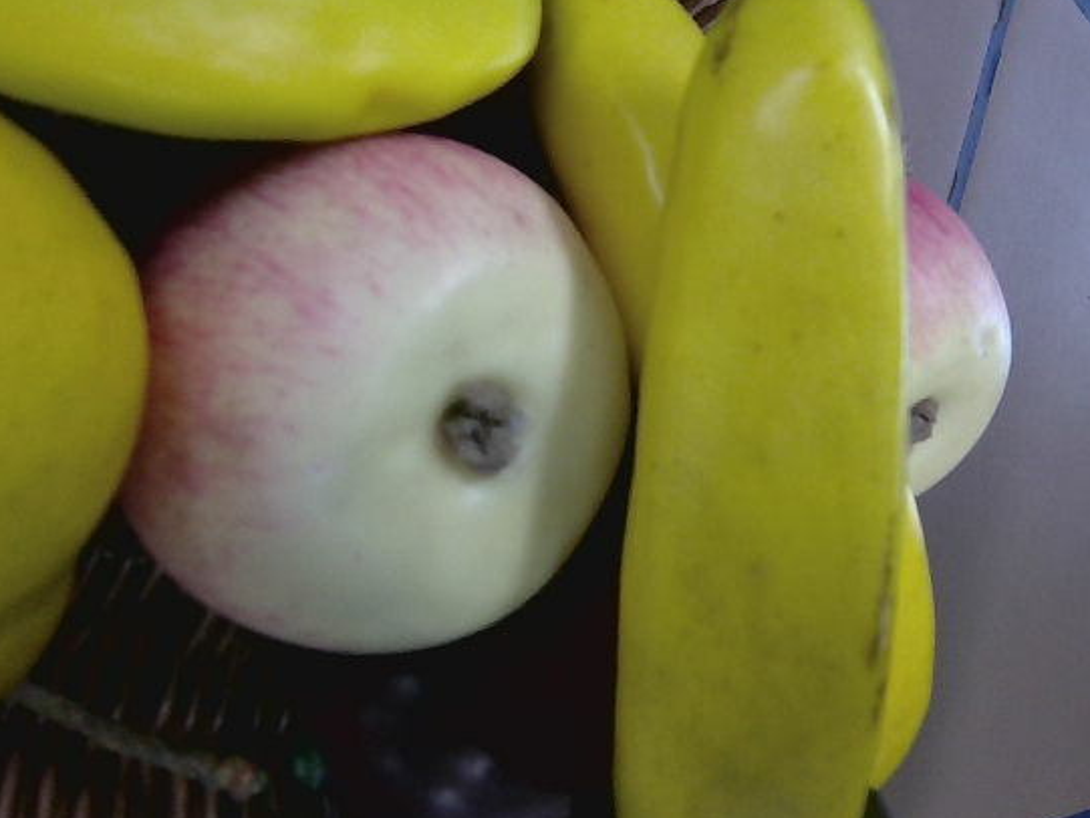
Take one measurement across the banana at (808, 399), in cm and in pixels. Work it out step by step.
True span ≈ 3.2 cm
Opposite edges: (641, 384), (901, 408)
Span in the image = √((901 − 641)² + (408 − 384)²) = 261 px
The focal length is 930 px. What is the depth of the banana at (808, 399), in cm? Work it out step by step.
Distance = focal length × true span / span in the image = 930 × 3.2 / 261 = 11.4 cm
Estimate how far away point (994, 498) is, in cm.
42.1
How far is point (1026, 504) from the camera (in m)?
0.447
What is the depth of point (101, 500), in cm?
10.3
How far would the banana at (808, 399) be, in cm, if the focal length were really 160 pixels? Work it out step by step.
Distance = focal length × true span / span in the image = 160 × 3.2 / 261 = 2.0 cm
